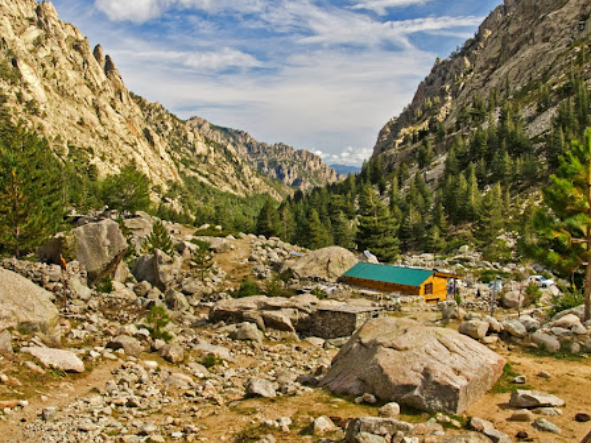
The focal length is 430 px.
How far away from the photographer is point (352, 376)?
1283 cm

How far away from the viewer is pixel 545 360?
1466cm

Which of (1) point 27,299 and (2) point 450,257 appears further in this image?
(2) point 450,257

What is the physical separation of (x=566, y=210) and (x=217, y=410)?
17.2 meters

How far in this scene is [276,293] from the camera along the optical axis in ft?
112

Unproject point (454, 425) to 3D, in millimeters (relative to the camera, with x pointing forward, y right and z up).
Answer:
(9899, 3546, -4548)

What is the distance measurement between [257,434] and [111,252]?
21.9 meters

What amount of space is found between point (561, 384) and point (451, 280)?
30579 mm

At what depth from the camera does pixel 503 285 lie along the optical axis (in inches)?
1559

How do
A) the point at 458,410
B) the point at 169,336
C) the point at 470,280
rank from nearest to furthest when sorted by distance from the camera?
the point at 458,410 < the point at 169,336 < the point at 470,280

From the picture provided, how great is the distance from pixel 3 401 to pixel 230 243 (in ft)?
141

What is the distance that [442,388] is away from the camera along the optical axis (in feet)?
35.7

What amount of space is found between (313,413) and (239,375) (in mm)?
6187

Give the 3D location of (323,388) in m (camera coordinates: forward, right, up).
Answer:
(13.55, 0.87, -5.14)

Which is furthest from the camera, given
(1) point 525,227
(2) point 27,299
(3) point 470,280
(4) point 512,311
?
(1) point 525,227

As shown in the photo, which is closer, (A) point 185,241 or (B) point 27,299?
(B) point 27,299

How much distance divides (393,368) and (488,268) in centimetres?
4885

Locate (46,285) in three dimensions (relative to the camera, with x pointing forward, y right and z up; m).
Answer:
(21.98, -12.72, -3.26)

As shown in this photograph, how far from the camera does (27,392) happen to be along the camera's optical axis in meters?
11.4

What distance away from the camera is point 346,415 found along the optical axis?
36.2 ft

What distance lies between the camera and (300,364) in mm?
19157

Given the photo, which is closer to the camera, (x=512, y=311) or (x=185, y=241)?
(x=512, y=311)

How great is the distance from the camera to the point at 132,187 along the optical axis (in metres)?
66.1
